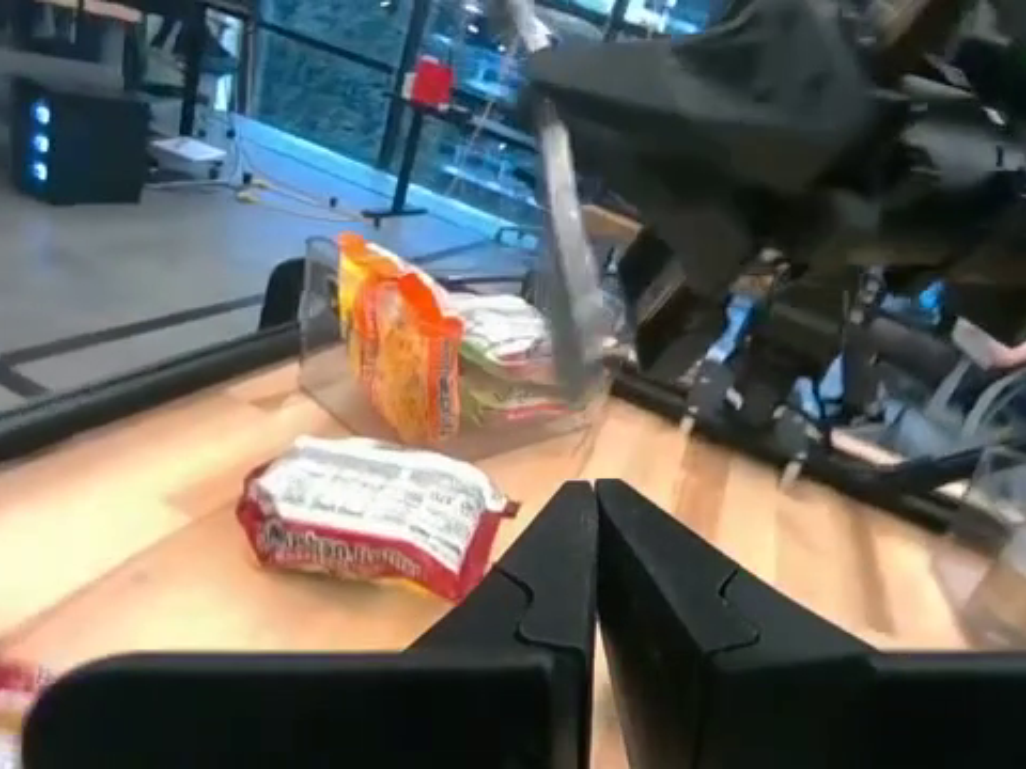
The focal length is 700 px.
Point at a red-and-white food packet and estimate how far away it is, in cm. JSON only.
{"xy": [375, 511], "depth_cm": 32.5}
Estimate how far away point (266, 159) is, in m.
4.557
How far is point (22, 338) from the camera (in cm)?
202.2
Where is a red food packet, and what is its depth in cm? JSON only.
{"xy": [1, 693], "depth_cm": 21.5}
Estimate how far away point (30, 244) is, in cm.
260.9
